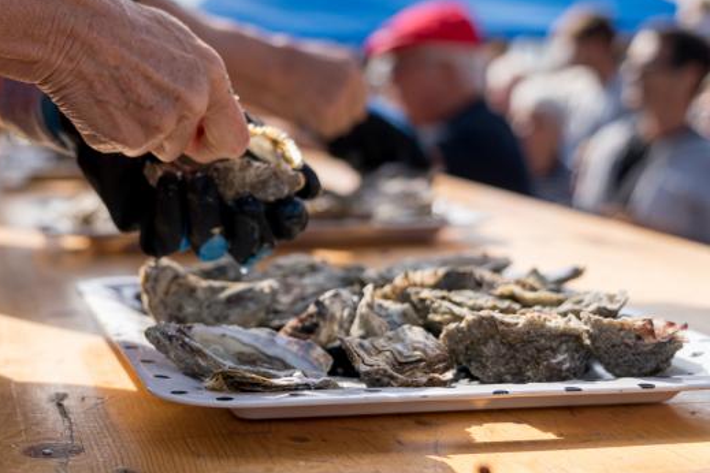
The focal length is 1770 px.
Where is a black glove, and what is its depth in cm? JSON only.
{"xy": [192, 209], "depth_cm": 125.2}
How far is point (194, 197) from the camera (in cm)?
125.1
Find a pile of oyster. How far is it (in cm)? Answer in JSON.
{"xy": [391, 324], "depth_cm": 120.0}
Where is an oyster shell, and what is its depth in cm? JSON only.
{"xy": [237, 350], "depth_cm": 115.2}
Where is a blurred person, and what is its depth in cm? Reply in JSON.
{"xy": [450, 92], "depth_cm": 339.3}
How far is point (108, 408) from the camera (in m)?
1.156
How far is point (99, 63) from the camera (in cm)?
108.9
